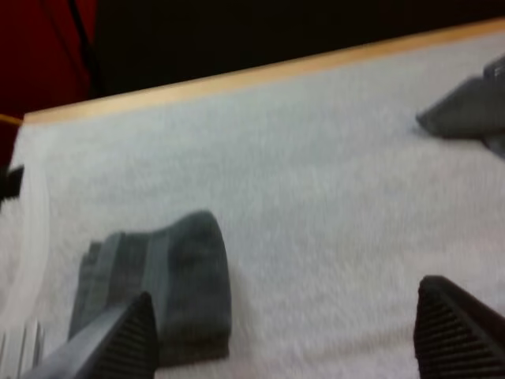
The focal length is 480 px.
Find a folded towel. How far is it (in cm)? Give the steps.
Location: (158, 293)
Endpoints: (74, 303), (229, 283)
Size in the image = √((229 - 74)² + (303 - 283)²) = 156 px
Real size ≈ 14.7 cm
Distance from the camera = focal length · real size / size in the image = 480 · 14.7 / 156 = 45.2 cm
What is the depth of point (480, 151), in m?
0.598
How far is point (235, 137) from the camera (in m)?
0.669
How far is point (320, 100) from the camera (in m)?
0.716
